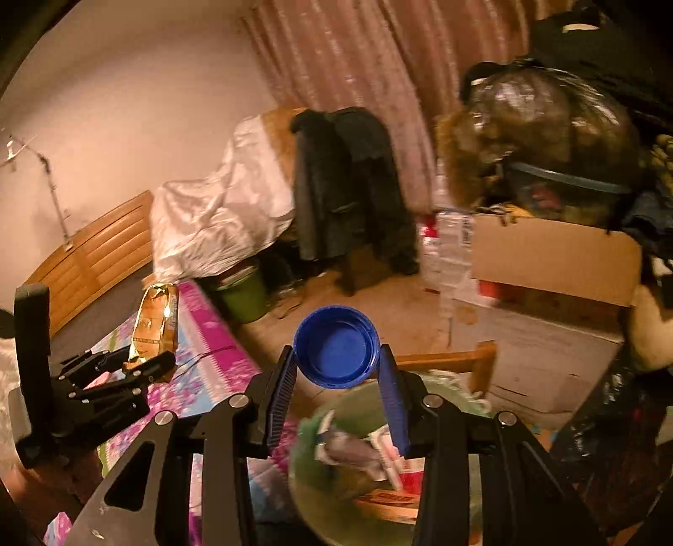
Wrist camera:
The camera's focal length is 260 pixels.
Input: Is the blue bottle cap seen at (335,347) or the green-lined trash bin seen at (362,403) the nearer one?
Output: The blue bottle cap.
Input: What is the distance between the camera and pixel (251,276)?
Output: Approximately 141.8cm.
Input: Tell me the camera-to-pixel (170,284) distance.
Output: Approximately 22.3cm.
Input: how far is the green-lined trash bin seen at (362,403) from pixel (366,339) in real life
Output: Approximately 26.4cm.
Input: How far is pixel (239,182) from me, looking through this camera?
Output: Approximately 150.7cm.
